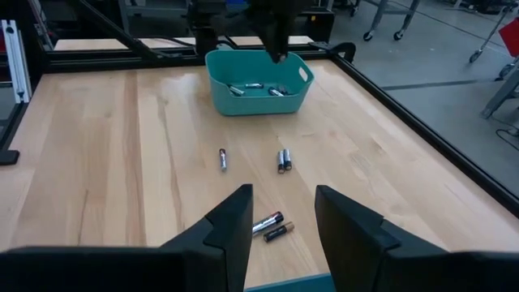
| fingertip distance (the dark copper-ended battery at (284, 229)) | 24.6 centimetres |
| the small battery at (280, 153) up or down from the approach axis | down |
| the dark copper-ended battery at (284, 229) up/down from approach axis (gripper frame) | 16.2 centimetres down |
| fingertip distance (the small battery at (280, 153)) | 33.4 centimetres |
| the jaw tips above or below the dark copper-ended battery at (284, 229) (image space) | above |
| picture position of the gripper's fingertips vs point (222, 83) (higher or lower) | lower |
